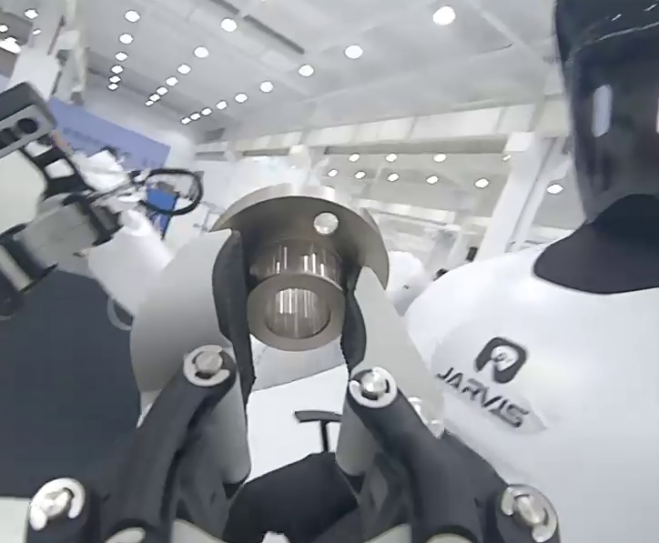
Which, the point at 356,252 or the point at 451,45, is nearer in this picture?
the point at 356,252

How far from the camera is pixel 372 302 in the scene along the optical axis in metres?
0.119

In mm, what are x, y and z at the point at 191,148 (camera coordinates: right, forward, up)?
(-2426, 7514, 2171)

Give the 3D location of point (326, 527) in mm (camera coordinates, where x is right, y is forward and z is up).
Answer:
(-8, 1226, -734)

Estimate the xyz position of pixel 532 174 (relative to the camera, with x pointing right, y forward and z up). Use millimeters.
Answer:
(2830, 6314, 1363)

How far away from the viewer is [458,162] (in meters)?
7.560

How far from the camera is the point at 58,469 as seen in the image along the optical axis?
3.824ft

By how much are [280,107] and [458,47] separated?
138.19 inches

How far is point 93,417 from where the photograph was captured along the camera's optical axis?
1.179 meters

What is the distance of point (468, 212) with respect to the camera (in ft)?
24.664

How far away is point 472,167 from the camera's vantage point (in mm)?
7442

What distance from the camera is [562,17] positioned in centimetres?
35.2

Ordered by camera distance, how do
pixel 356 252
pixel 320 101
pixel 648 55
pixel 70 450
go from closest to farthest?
pixel 356 252 → pixel 648 55 → pixel 70 450 → pixel 320 101

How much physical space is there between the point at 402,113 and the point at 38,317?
7.565 metres

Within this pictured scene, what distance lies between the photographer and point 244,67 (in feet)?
25.397

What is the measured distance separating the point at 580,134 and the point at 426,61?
6.871 m

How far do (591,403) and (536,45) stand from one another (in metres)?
6.329

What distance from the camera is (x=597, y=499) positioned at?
0.249 metres

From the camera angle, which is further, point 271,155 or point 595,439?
point 271,155

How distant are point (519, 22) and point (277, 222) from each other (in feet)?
20.437

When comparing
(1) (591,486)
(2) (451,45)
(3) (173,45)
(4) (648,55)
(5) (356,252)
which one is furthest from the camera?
(3) (173,45)

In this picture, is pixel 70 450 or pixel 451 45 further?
pixel 451 45

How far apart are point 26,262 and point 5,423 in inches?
40.43
